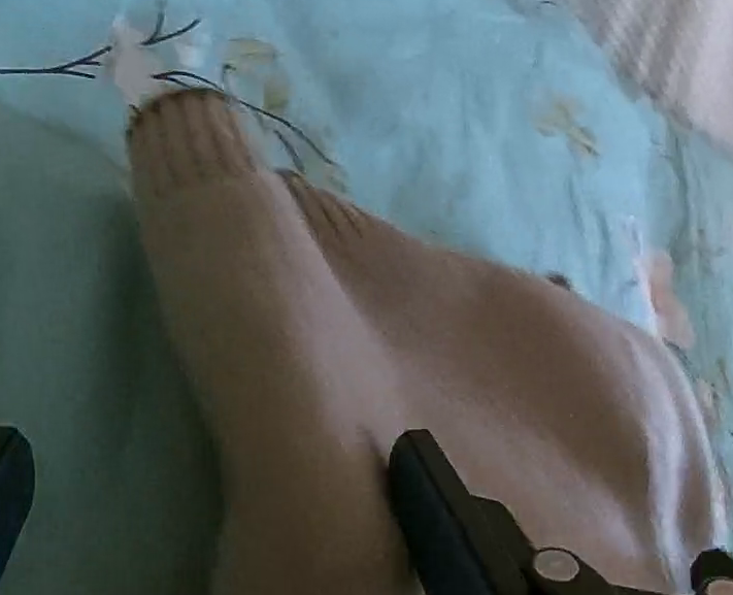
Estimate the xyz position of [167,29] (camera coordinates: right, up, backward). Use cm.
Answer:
(-6.3, 9.0, -19.2)

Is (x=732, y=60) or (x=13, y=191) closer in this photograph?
(x=13, y=191)

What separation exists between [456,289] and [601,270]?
0.661 ft

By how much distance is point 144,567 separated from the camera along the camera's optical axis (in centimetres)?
12.5

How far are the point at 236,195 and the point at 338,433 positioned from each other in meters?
0.054

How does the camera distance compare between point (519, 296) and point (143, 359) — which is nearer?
point (143, 359)

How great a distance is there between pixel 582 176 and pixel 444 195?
14.2 cm

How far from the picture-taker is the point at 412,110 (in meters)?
0.271

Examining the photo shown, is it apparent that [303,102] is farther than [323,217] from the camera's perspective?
Yes

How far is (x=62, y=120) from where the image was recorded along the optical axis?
151 mm

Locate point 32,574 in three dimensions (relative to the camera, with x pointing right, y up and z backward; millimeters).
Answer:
(-65, -58, -108)

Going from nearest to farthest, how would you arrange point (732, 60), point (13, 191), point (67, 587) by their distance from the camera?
1. point (67, 587)
2. point (13, 191)
3. point (732, 60)

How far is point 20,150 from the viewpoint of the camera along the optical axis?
139mm

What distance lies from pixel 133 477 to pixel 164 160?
0.235 feet

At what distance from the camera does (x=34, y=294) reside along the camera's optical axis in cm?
12.9

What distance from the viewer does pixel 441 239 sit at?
0.845ft

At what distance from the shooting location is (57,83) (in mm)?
154

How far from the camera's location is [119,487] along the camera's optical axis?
0.422 ft

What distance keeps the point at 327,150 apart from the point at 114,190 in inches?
3.71

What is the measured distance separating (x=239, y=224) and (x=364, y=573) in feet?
0.237

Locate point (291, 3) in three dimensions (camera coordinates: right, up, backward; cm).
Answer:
(-2.6, 11.9, -23.9)

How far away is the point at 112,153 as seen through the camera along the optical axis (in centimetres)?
16.0

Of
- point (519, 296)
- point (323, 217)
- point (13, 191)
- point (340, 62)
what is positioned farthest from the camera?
point (340, 62)
